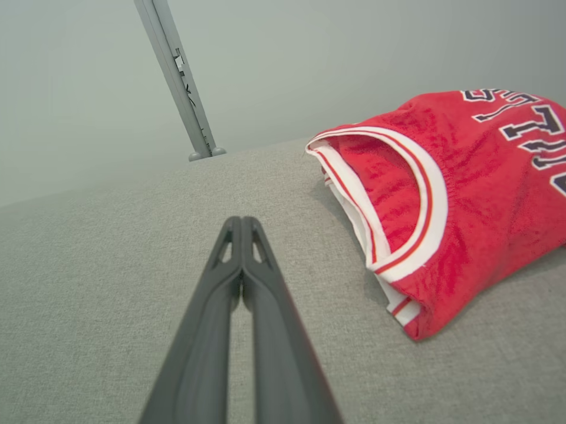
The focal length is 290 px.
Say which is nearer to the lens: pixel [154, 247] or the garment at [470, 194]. the garment at [470, 194]
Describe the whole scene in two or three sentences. A red garment with white trim and dark-outlined white lettering lies bunched up on the right side of a flat grey surface. The dark grey fingers of a gripper reach in from the bottom of the view. Behind the surface is a plain pale wall or panel, with a grey metal post standing toward the left.
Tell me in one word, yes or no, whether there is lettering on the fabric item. Yes
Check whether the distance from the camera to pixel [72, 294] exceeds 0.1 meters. yes
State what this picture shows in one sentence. A gripper points toward a grey surface where a crumpled red garment with white trim and lettering lies on the right.
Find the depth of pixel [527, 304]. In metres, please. 0.212 meters
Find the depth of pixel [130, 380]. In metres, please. 0.204 meters
